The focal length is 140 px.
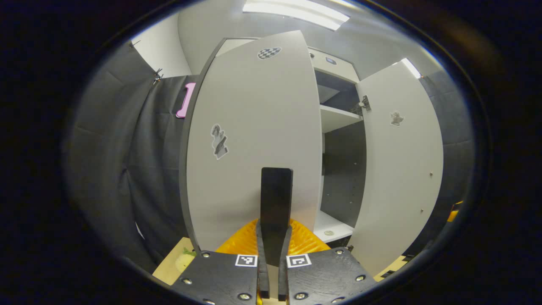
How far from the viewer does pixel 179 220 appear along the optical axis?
702mm

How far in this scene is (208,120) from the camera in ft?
0.803

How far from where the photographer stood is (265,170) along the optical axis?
0.130 meters

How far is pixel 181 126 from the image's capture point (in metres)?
0.759

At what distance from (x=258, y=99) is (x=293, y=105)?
0.200 feet

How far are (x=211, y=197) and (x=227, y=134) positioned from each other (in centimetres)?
13.3

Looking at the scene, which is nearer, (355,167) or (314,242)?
(314,242)

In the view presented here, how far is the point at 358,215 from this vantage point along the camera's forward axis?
35.3cm

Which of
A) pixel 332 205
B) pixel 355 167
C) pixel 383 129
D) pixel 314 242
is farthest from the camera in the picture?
pixel 332 205

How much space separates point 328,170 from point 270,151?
503 mm

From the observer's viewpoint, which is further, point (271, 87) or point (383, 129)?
point (383, 129)

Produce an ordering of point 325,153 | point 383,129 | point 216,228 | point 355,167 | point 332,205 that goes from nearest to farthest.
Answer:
point 216,228 → point 383,129 → point 355,167 → point 332,205 → point 325,153

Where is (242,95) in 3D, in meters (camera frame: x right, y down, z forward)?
(-0.048, -0.120, 0.220)

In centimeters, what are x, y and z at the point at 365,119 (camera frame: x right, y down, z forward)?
(32.8, -13.6, 36.3)

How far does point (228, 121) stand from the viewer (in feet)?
0.734

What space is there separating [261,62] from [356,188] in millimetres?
516

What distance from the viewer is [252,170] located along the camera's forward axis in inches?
7.73

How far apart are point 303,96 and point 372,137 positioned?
1.042 ft

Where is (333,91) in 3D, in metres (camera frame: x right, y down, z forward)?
(0.288, -0.320, 0.494)

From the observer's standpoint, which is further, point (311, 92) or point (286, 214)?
point (311, 92)

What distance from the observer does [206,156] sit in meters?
0.237

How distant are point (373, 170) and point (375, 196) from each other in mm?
92

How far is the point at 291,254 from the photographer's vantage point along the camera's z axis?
71 mm
